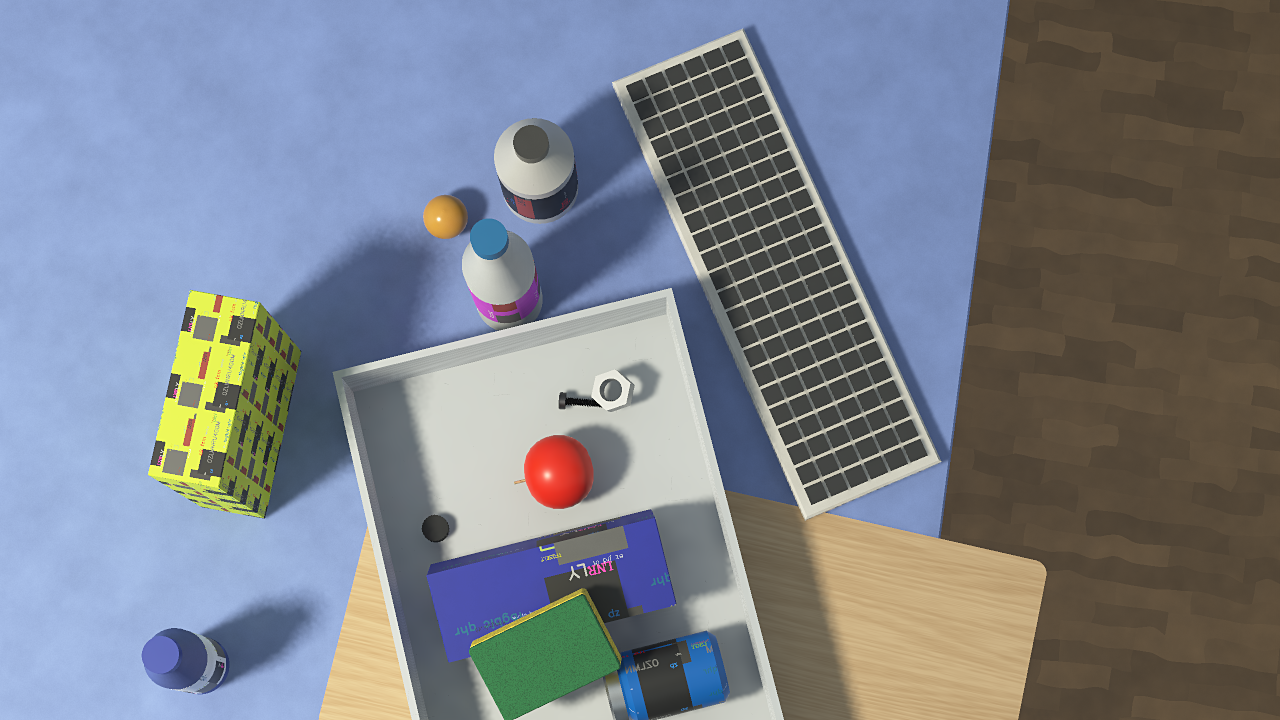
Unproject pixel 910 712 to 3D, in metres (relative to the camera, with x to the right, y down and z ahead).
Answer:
(0.234, 0.304, 1.917)

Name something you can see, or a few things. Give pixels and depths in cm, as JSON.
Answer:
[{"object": "ball", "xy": [445, 216], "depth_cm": 196.7}, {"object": "jar", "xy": [668, 679], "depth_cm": 186.0}]

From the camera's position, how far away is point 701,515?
1949mm

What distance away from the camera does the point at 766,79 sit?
2.014 metres

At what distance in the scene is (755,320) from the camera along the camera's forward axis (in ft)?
6.464

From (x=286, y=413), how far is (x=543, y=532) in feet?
0.827

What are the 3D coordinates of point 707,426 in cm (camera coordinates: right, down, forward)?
(5.7, 5.7, 189.1)

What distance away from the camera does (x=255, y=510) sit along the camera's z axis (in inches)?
75.19

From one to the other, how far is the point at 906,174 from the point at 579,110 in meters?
0.303

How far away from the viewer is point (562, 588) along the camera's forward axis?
186.6cm

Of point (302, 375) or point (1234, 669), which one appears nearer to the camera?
point (302, 375)

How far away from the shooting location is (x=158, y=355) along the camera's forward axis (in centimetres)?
198.7

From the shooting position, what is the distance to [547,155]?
188.8 cm

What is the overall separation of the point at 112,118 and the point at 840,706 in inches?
33.23

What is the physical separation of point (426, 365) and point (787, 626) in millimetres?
389

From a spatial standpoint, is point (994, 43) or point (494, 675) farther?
point (994, 43)

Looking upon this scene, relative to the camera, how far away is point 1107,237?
115.06 inches
